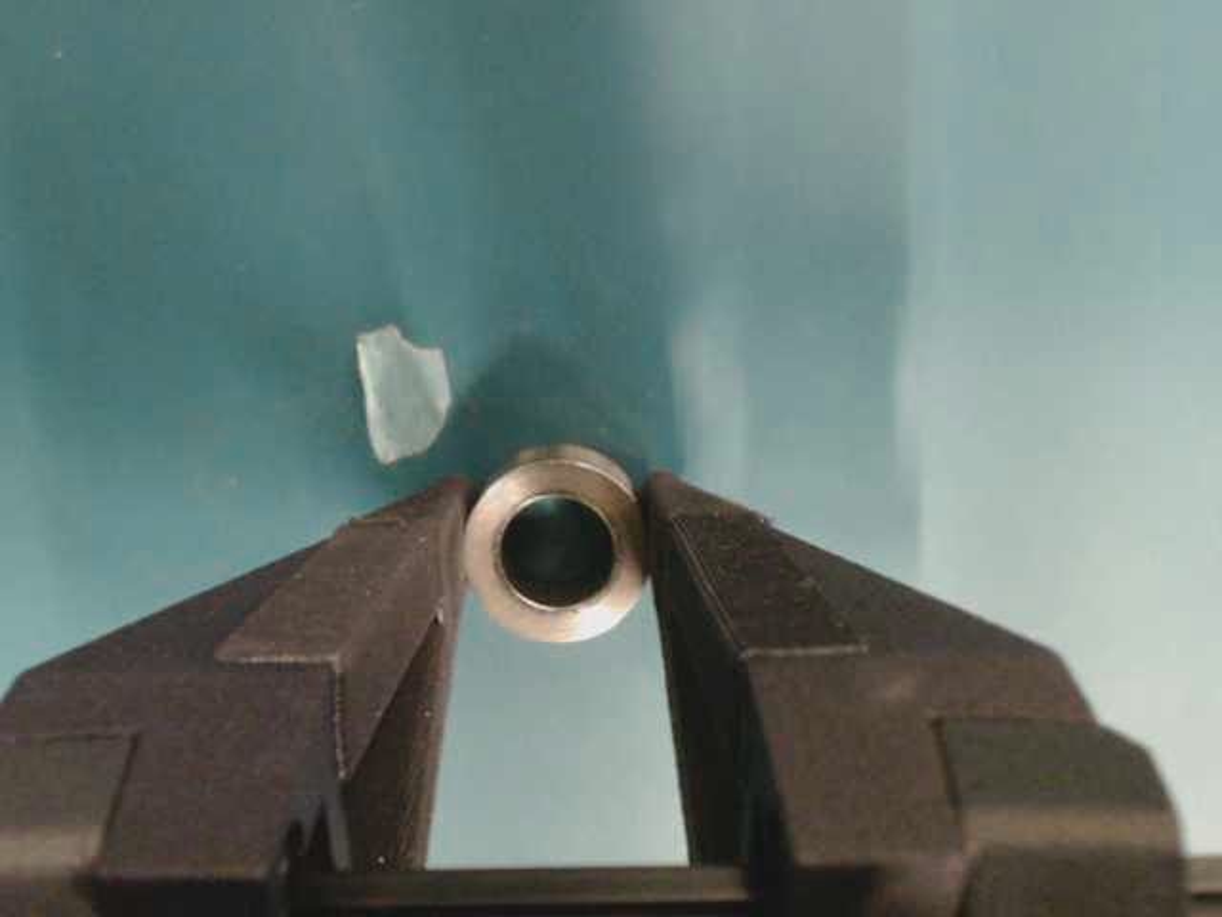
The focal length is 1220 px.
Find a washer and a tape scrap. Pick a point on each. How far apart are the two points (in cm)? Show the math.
Washer: pixel (556, 545), depth ≈ 17.6 cm
Tape scrap: pixel (403, 392), depth ≈ 16.7 cm
Difference in the image plane ≈ 3.0 cm
Depth difference = 17.6 − 16.7 = 0.9 cm
Total distance = √(difference in the image plane² + depth difference²) = √(3.0² + 0.9²) = 3.1 cm
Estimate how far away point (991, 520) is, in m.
0.173
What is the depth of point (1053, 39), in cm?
15.9
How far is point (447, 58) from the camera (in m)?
0.158
